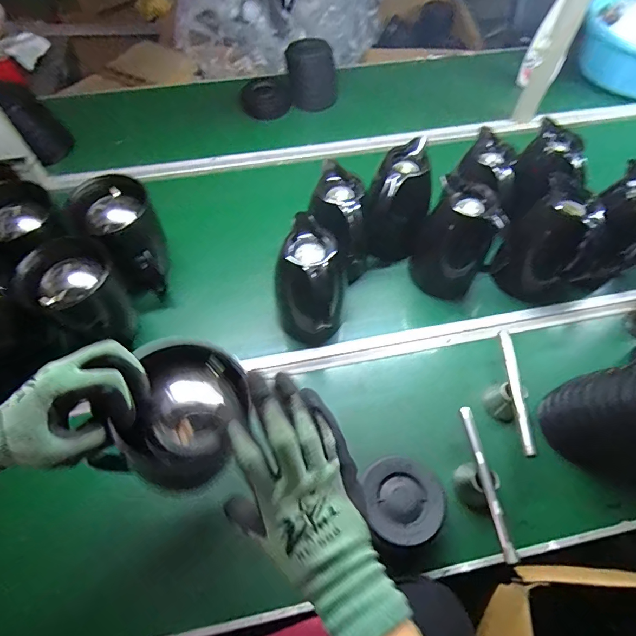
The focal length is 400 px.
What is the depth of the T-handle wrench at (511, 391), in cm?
65.4
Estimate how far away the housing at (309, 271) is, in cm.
69.3
